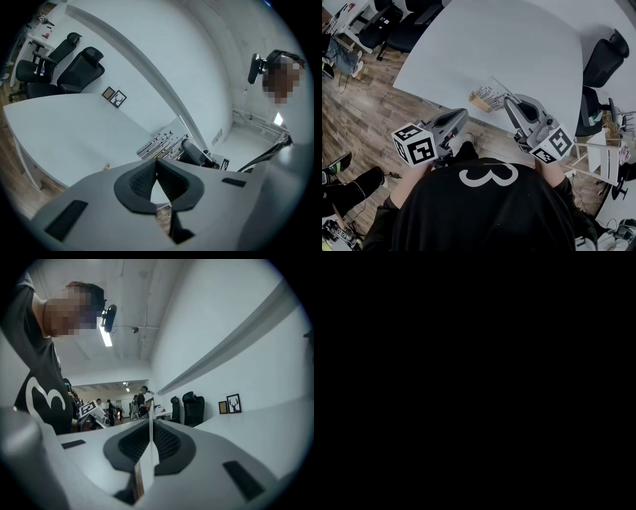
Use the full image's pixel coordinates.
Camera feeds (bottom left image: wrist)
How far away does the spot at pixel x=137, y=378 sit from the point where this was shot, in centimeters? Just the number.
284.6
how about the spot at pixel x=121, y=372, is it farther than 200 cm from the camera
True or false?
True.
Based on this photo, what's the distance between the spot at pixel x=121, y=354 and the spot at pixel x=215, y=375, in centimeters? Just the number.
297.7
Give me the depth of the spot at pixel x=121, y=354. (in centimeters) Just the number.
265.8
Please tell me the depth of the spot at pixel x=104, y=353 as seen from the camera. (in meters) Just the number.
2.495
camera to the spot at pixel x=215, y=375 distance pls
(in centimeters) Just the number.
76.6
